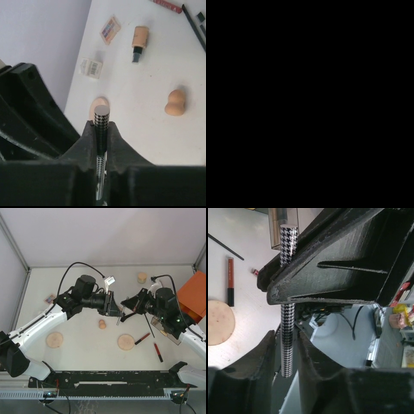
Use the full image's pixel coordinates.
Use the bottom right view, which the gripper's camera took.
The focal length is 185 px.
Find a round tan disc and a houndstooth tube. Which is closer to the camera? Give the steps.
Round tan disc: pixel (211, 322), depth ≈ 34.8 cm
Houndstooth tube: pixel (287, 319), depth ≈ 12.7 cm
Compare the depths: 12.7 < 34.8
Closer: houndstooth tube
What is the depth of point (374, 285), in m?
0.129
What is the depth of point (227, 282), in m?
0.385
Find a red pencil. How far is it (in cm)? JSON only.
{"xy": [230, 281], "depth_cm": 38.2}
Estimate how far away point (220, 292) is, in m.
0.374
